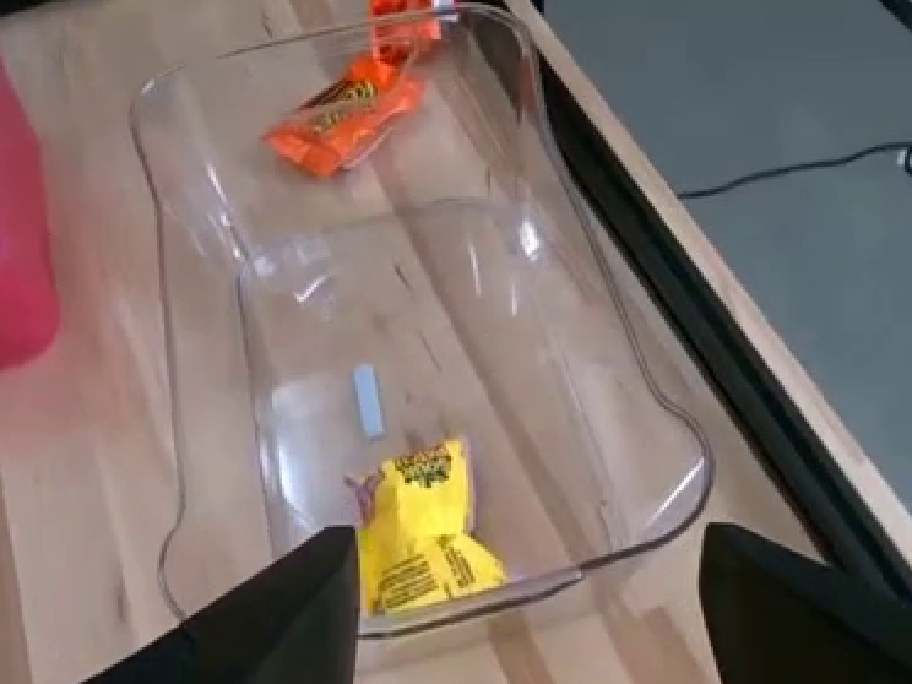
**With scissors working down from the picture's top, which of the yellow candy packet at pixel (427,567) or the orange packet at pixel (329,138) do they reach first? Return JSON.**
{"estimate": "the orange packet"}

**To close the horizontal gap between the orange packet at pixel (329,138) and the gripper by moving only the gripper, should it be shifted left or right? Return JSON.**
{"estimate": "left"}

